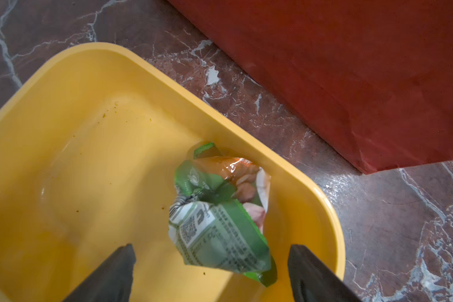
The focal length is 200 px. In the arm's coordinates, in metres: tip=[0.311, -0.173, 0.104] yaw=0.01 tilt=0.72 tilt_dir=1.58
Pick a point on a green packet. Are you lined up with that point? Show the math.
Green packet: pixel (214, 223)
Where the gripper would land, going straight down: (210, 251)
Offset right in the image ≈ 0.002 m
Offset up in the image ≈ 0.012 m
Image right, in the arm's axes = (cos(yaw), sin(yaw)) = (cos(0.01), sin(0.01)) = (1.000, 0.010)
Image up, in the arm's axes = (-sin(yaw), cos(yaw)) = (-0.010, 1.000)
Move = offset right × image right + offset up × image up = 0.002 × (1.000, 0.010) + 0.012 × (-0.010, 1.000) = (0.002, 0.012) m
New position = tip + move = (0.311, -0.173) + (0.002, 0.012) = (0.313, -0.161) m
Length of the move = √(0.002² + 0.012²) = 0.012 m
Lined up (within 0.02 m)? 0.012 < 0.02, so yes
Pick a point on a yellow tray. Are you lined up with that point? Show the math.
Yellow tray: pixel (60, 187)
Where the gripper would land, going straight down: (210, 251)
Offset right in the image ≈ -0.138 m
Offset up in the image ≈ 0.034 m
Image right, in the arm's axes = (cos(yaw), sin(yaw)) = (cos(0.01), sin(0.01)) = (1.000, 0.010)
Image up, in the arm's axes = (-sin(yaw), cos(yaw)) = (-0.010, 1.000)
Move = offset right × image right + offset up × image up = -0.138 × (1.000, 0.010) + 0.034 × (-0.010, 1.000) = (-0.138, 0.033) m
New position = tip + move = (0.311, -0.173) + (-0.138, 0.033) = (0.173, -0.140) m
Length of the move = √((-0.138)² + 0.033²) = 0.142 m
Lined up (within 0.02 m)? 0.142 ≥ 0.02, so no
